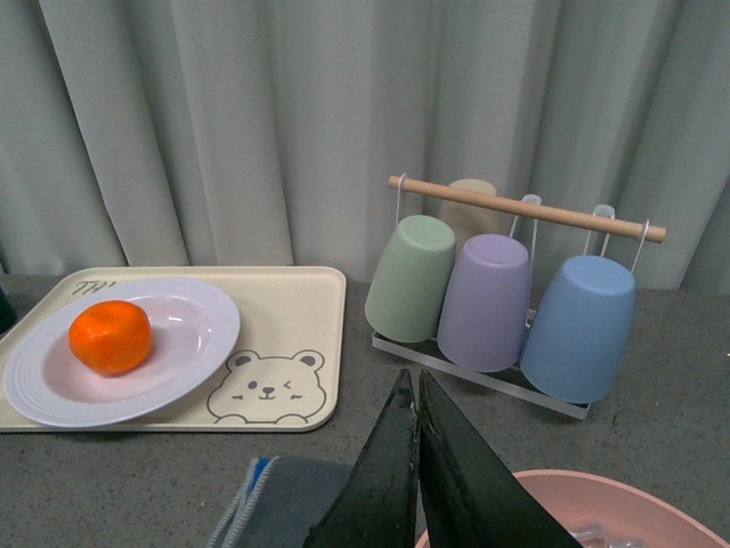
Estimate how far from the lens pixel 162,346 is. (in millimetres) About 505 millimetres.
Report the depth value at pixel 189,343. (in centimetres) Estimated at 50.6 centimetres.
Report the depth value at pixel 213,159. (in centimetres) Roughly 53.1 centimetres from the viewpoint.
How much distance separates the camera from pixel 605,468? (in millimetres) Estimated at 390 millimetres.
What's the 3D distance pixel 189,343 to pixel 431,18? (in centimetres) Best guess: 43.7 centimetres.
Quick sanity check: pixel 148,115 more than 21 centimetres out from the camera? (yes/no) yes
